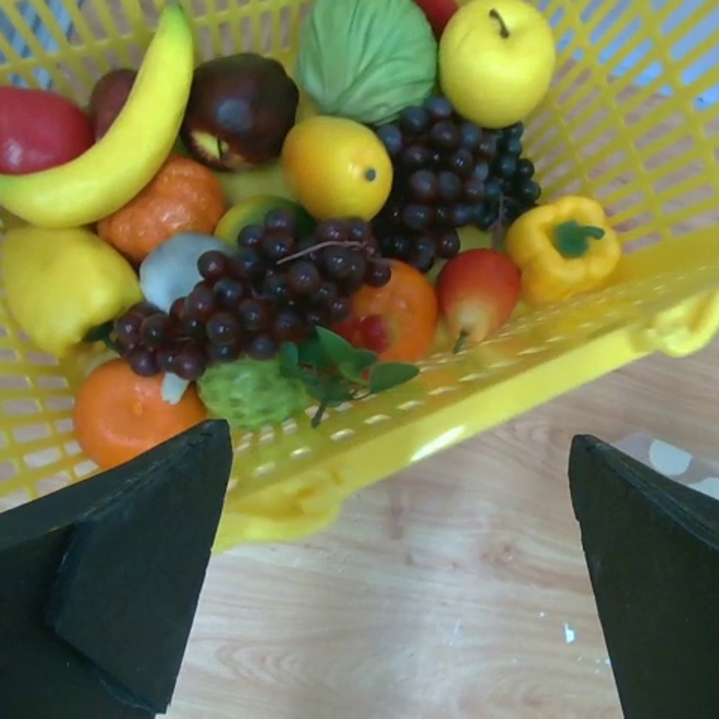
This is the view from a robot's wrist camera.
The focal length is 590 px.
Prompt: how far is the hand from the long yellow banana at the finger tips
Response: 27.8 cm.

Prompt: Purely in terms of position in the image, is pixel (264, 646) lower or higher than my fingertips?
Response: Lower.

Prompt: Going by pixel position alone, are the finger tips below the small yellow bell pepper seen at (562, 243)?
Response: Yes.

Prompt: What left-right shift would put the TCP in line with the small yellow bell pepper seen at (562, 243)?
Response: Right: 10.7 cm.

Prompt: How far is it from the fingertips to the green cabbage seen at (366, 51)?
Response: 31.1 cm.

